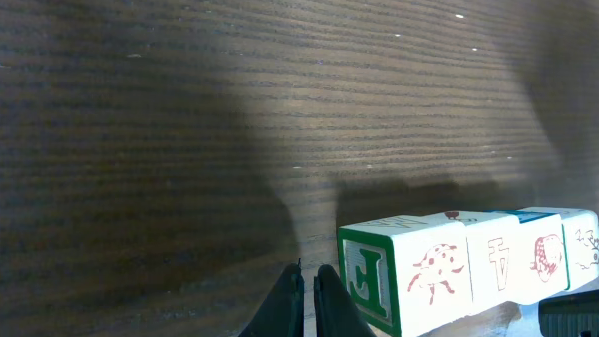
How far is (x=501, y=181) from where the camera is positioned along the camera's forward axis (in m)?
0.162

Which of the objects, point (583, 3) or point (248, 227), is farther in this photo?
point (583, 3)

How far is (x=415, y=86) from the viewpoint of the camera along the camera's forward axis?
0.139m

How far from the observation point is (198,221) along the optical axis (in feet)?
0.317

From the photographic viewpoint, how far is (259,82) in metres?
0.108

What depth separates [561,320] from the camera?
14.5 cm

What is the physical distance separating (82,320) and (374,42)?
0.133 m

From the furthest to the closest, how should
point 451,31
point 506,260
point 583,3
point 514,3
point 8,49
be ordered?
point 583,3, point 514,3, point 451,31, point 506,260, point 8,49

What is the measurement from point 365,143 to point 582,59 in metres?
0.196

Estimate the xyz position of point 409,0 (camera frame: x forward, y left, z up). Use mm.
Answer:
(141, -49, 74)

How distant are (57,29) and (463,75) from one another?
15.8 cm

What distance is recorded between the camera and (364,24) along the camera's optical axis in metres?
0.129

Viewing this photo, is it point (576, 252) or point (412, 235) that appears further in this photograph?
point (576, 252)

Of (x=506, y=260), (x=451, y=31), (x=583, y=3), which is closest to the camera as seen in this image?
(x=506, y=260)

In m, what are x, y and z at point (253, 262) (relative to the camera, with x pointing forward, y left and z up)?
(0.103, 0.014, -0.030)

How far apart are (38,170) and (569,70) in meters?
0.274

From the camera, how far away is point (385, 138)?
13.0 centimetres

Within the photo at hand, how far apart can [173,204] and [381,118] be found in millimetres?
84

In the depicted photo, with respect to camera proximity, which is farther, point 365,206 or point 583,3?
point 583,3

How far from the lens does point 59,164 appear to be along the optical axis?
0.272 ft

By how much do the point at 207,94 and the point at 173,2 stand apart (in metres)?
0.029

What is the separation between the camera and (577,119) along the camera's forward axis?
201mm

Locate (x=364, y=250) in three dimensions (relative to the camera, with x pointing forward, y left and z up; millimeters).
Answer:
(103, -21, -26)
